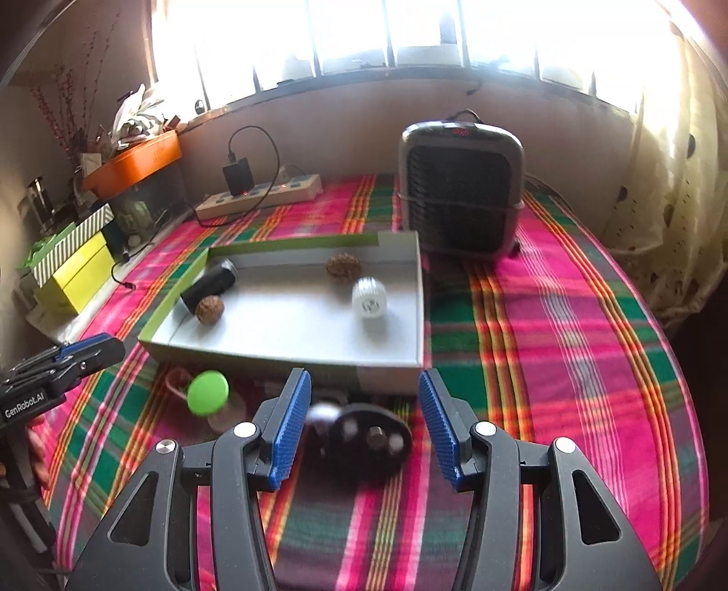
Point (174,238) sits 44.6 cm from the camera.
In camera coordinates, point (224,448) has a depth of 6.6 cm.
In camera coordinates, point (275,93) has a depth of 42.6 cm.
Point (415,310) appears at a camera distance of 22.6 cm.
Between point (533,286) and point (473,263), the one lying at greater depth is point (473,263).
